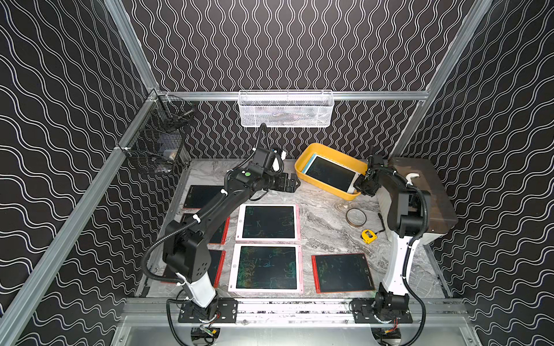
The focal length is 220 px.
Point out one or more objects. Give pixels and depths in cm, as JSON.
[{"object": "yellow tape measure", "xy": [368, 236], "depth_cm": 91.8}, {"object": "white wire mesh basket", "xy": [259, 108], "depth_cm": 129.8}, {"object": "black wire mesh basket", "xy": [157, 142], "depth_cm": 91.8}]
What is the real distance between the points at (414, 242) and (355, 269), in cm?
31.4
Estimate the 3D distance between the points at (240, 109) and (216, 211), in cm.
53.1
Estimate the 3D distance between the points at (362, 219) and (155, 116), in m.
1.057
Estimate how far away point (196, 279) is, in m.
0.486
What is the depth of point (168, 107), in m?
1.000
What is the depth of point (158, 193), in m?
0.981
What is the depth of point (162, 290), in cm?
80.6
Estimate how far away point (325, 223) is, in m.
0.976
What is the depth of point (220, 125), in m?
1.104
